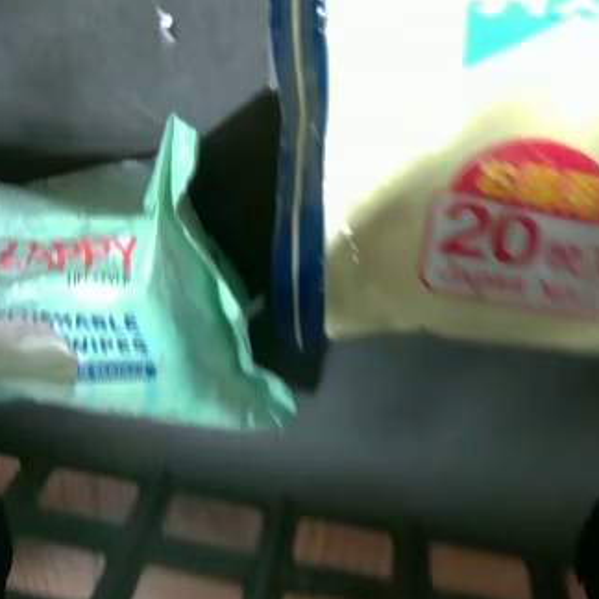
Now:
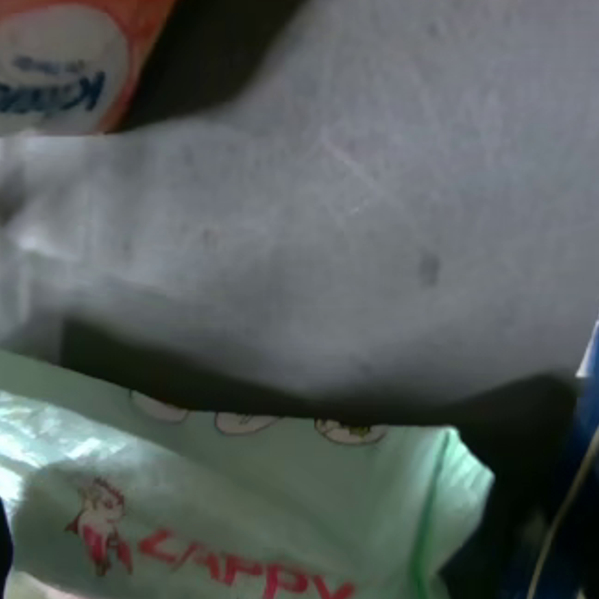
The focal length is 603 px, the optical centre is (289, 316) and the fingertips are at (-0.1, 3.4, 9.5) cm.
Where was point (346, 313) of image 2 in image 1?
[122, 78]
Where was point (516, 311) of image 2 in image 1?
[234, 47]
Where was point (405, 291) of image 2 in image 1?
[157, 50]
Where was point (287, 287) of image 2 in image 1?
[74, 67]
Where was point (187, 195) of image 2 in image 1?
out of view
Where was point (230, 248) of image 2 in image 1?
[24, 46]
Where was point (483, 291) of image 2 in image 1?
[207, 36]
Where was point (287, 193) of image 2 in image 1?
out of view
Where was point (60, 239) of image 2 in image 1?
out of view
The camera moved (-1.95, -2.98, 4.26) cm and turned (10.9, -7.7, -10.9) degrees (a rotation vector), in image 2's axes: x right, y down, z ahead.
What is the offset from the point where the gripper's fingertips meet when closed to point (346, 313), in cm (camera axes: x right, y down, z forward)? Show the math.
In image 1: (122, 78)
Lens distortion: small
Corrected for the turn = (122, 78) rotated by (-10.9, 7.7, 10.9) degrees = (247, 189)
Disparity in y = 189 − 313 = -124 px
Pixels from centre = 189 − 316 = -127 px
Depth = (focal length × move down − pixels from centre × move ahead) / disparity = (603 × (-2.98) − (-127) × 4.26) / (-124) = (-1796.94 − (-541.02)) / (-124) = -1255.92 / (-124) = 10.1 cm
Right of the camera = (x − centre x) × depth / focal length = (346 − 289) × 10.1 / 603 = 1.0 cm
Down from the camera = (y − centre y) × depth / focal length = (313 − 316) × 10.1 / 603 = -0.1 cm
From the fingertips = (right, down, depth) − fingertips = (1.0, -0.1, 10.1) − (-0.1, 3.4, 9.5) = (1.1, -3.5, 0.6) cm
Between the fingers? no
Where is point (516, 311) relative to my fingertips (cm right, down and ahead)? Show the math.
In image 1: (234, 47)
Lens distortion: small
Corrected for the turn = (234, 47) rotated by (-10.9, 7.7, 10.9) degrees = (354, 177)
Disparity in x = 354 − 516 = -162 px
Pixels from centre = 354 − 289 = 65 px
Depth = (focal length × move right − pixels from centre × move ahead) / disparity = (603 × (-1.95) − 65 × 4.26) / (-162) = (-1175.85 − 276.9) / (-162) = -1452.75 / (-162) = 9.0 cm
Right of the camera = (x − centre x) × depth / focal length = (516 − 289) × 9.0 / 603 = 3.4 cm
Down from the camera = (y − centre y) × depth / focal length = (311 − 316) × 9.0 / 603 = -0.1 cm
From the fingertips = (right, down, depth) − fingertips = (3.4, -0.1, 9.0) − (-0.1, 3.4, 9.5) = (3.5, -3.5, -0.5) cm
Between the fingers? no
